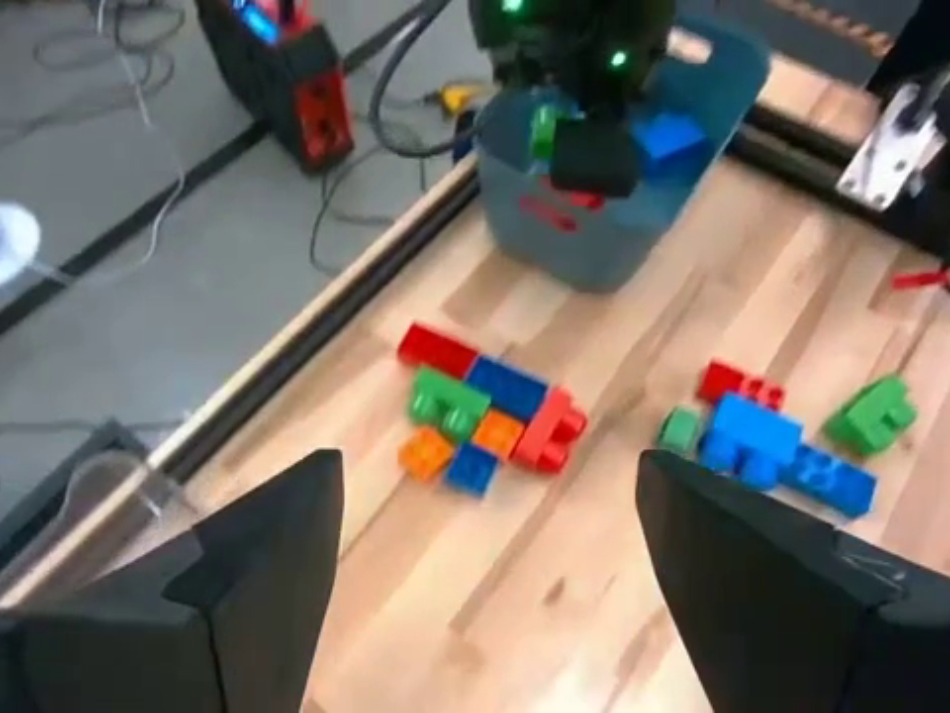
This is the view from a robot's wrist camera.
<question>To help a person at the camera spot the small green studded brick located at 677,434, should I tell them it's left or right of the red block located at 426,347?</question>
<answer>Right.</answer>
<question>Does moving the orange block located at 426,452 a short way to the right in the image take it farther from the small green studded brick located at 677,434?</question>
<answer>No.</answer>
